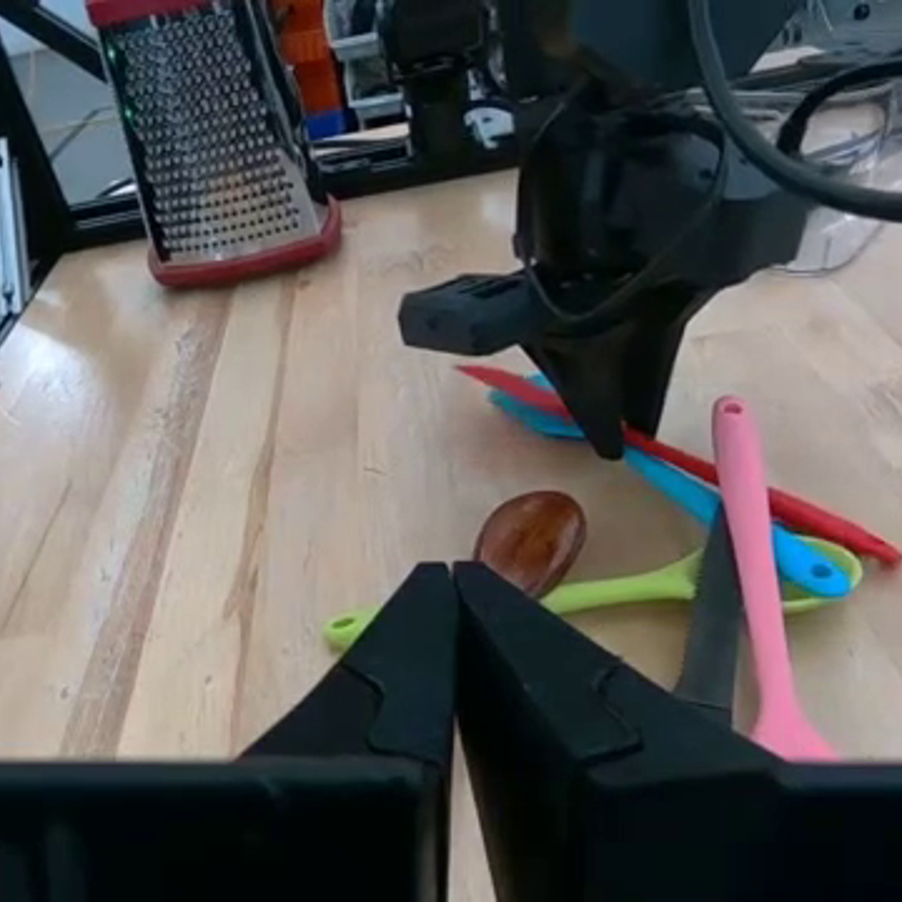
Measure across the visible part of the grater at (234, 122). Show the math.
Actual size ≈ 12.8 cm
Opposite edges: (130, 148), (300, 107)
Size in the image = sqrt((300 - 130)^2 + (148 - 107)^2) = 175 px
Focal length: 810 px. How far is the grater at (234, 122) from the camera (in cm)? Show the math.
Depth = focal length * actual size / size in the image = 810 * 12.8 / 175 = 59.2 cm
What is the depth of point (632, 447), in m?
0.36
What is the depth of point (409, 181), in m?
0.72
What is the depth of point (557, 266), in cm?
31.7
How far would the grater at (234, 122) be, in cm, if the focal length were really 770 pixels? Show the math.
Depth = focal length * actual size / size in the image = 770 * 12.8 / 175 = 56.3 cm
